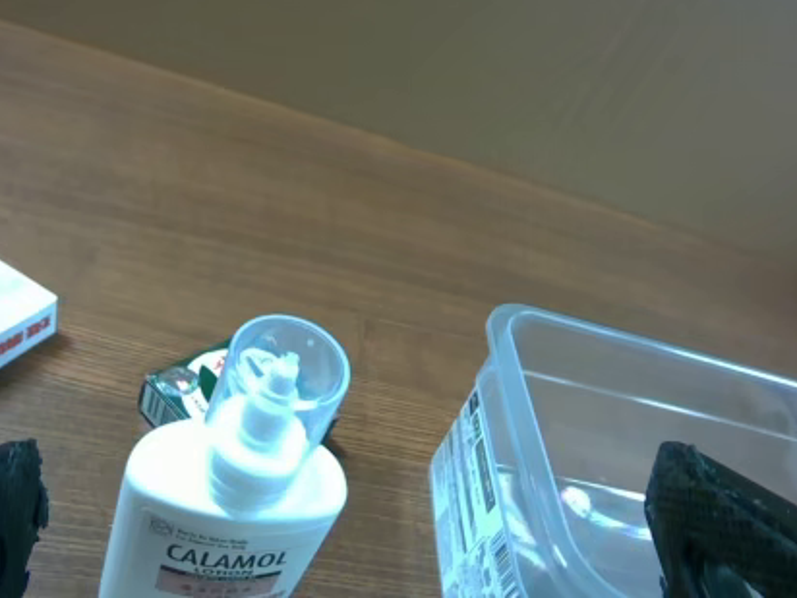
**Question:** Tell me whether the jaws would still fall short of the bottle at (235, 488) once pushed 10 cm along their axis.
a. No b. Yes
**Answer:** a

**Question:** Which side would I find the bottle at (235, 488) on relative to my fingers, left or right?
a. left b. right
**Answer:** a

